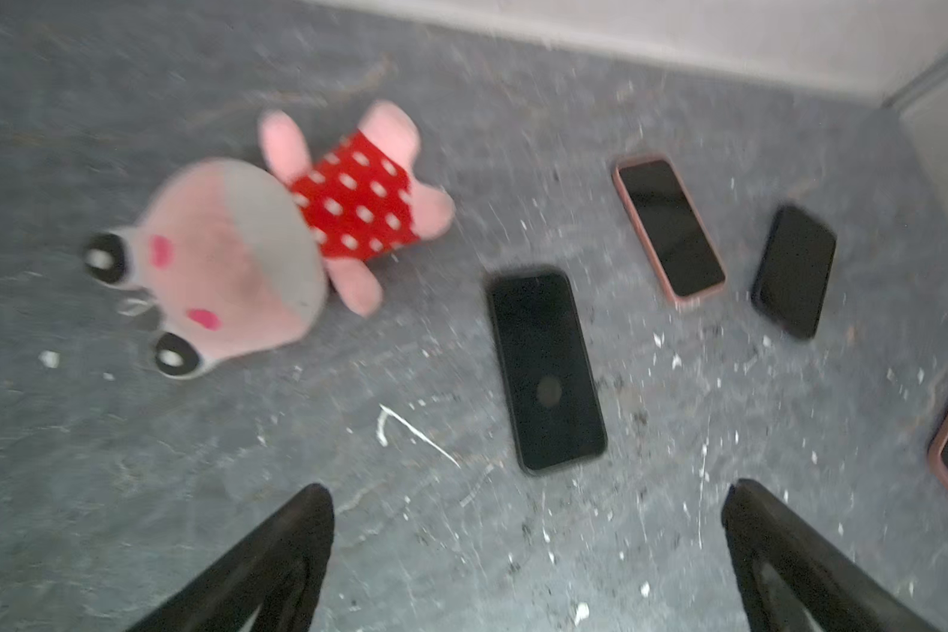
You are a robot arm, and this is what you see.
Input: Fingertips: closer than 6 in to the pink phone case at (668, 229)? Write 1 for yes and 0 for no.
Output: 0
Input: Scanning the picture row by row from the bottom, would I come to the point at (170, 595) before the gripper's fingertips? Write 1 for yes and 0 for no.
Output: 1
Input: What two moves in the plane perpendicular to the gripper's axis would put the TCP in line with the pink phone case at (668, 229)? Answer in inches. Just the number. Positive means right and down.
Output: (5.4, 2.0)
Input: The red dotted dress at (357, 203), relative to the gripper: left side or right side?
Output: left
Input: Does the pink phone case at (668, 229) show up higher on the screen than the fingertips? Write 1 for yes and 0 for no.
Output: 1
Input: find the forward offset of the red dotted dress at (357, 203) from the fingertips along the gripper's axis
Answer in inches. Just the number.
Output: 7.9
